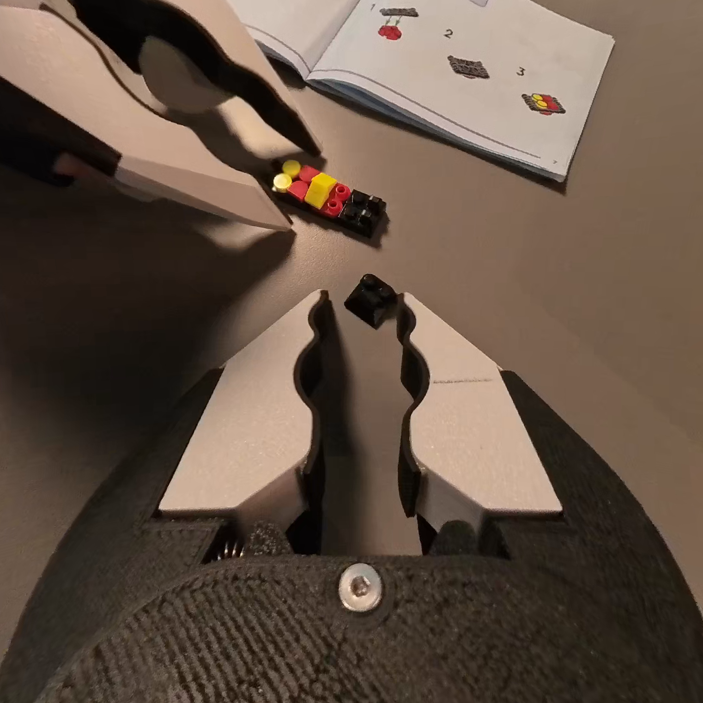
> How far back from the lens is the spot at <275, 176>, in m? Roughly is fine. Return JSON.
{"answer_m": 0.16}
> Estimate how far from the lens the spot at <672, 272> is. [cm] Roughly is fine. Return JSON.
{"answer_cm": 16}
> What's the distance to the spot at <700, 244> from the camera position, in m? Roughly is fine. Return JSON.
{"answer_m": 0.16}
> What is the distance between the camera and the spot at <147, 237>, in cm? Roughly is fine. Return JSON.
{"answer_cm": 16}
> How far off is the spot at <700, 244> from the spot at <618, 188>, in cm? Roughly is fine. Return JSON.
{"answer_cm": 4}
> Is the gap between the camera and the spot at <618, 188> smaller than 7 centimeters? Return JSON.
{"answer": false}
